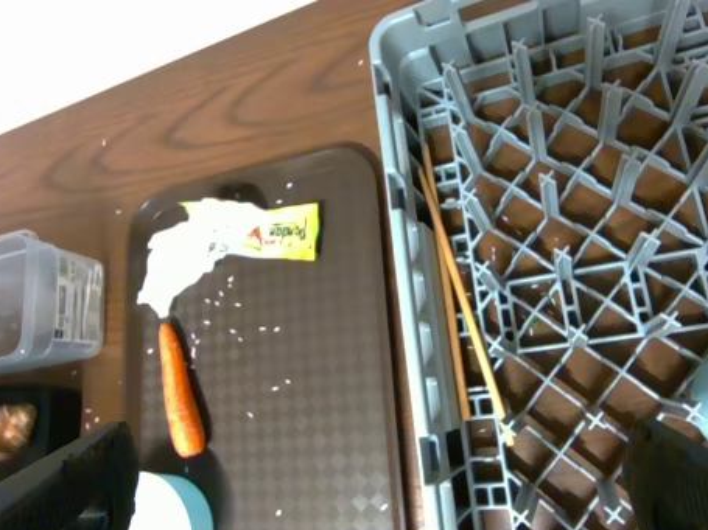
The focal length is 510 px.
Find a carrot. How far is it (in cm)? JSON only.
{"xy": [178, 394], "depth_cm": 49.3}
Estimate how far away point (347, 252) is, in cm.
48.1
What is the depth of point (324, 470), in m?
0.448
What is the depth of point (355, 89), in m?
0.517
